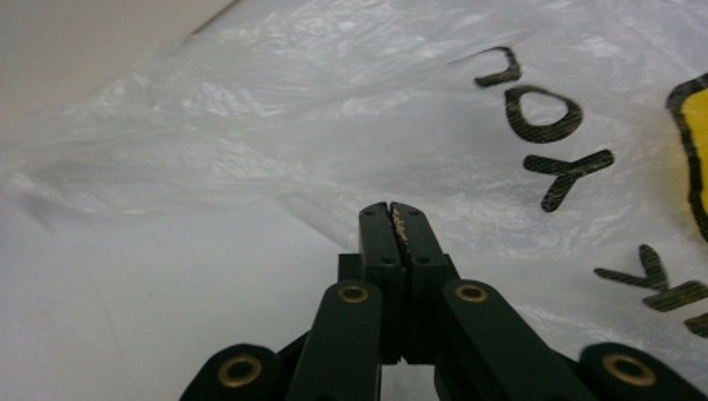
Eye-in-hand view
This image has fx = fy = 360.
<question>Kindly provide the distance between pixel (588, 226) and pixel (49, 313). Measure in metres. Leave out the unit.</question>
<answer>0.186</answer>
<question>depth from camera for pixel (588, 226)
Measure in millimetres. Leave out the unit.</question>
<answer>106</answer>
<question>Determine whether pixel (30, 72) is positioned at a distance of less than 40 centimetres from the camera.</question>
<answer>yes</answer>
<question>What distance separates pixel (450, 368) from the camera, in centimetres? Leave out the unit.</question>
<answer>6.7</answer>
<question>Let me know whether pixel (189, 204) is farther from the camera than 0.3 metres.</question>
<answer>no</answer>
